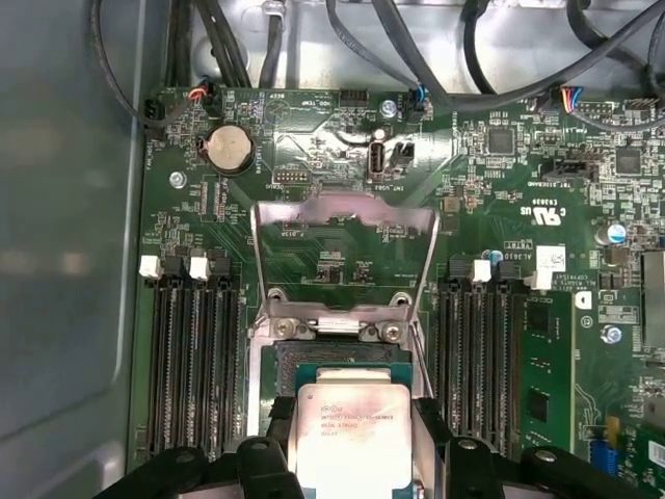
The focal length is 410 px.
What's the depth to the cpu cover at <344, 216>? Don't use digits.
Nineteen centimetres
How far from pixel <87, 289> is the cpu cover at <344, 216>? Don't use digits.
Eleven centimetres
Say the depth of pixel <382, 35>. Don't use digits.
Twenty-one centimetres
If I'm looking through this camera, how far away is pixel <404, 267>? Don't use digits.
Eighteen centimetres
